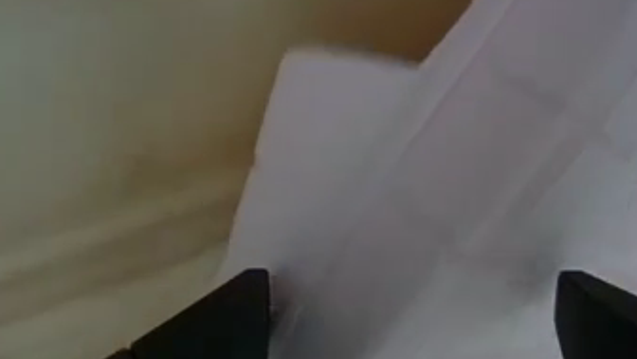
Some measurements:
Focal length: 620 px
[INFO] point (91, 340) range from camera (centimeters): 19.3
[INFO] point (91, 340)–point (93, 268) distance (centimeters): 3.3
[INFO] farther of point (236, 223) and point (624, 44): point (236, 223)
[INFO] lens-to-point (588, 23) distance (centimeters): 9.4
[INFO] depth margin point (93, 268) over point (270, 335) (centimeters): 6.8
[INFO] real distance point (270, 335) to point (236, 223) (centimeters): 6.8
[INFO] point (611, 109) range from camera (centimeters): 9.9
